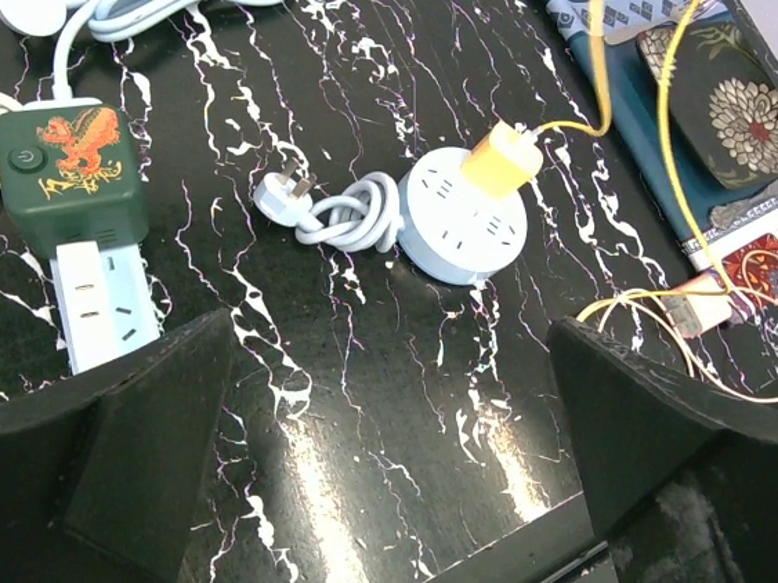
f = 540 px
**Question:** State whether the round pale-blue socket appears to the right or left of the fingertips in the image.
**Answer:** right

**Question:** Relative to the yellow plug located at x=503, y=158, how far left/right, up/down and forward/back is the round pale-blue socket located at x=458, y=235, using the camera's directions? Answer in cm. Count right and down and forward as positive.
**Answer:** (-3.0, +5.2, +1.2)

